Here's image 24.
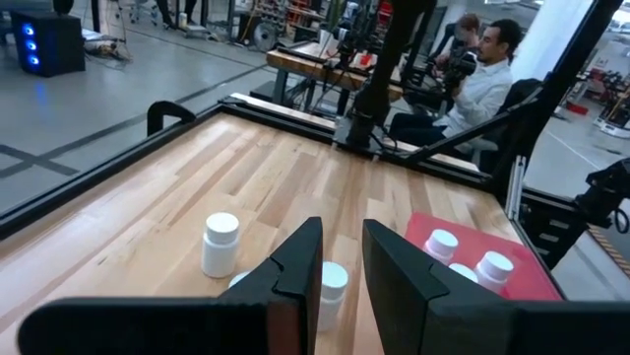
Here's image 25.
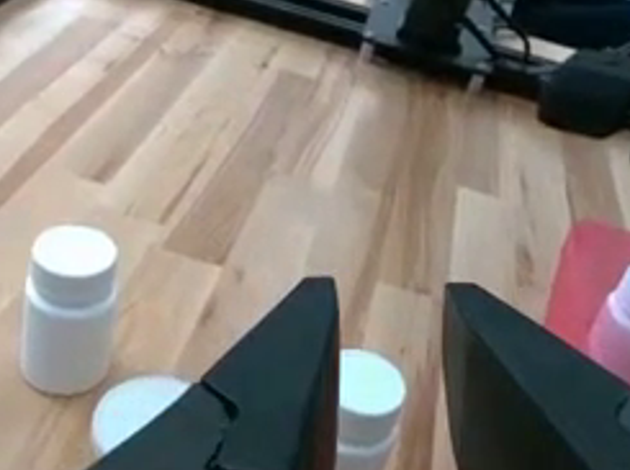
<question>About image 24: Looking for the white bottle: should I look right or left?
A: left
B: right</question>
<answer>A: left</answer>
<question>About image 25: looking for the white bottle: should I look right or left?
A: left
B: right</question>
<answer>A: left</answer>
